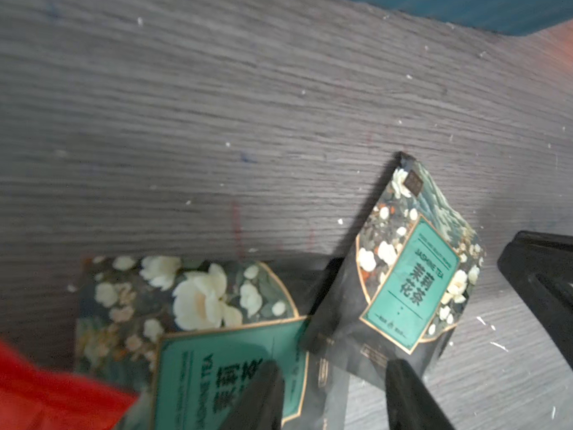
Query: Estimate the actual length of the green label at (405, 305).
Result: 0.048 m
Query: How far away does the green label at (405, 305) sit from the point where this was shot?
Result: 0.124 m
